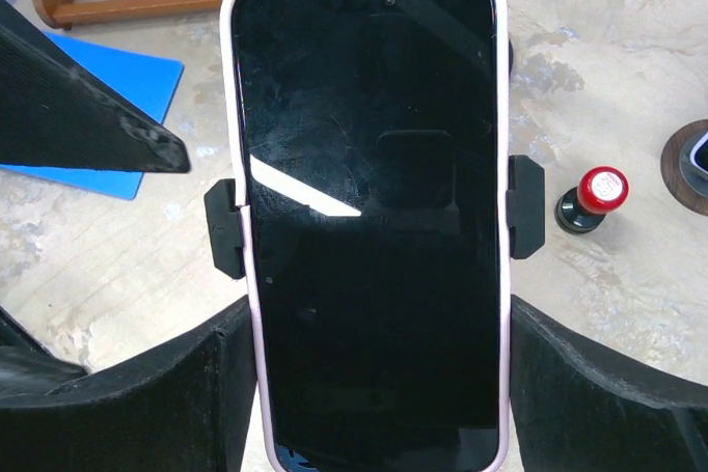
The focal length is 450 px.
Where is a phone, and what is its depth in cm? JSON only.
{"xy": [368, 78], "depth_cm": 11.8}
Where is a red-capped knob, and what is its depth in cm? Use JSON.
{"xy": [603, 187], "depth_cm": 34.1}
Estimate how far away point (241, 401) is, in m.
0.12
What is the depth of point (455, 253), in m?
0.12
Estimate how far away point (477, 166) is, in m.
0.12
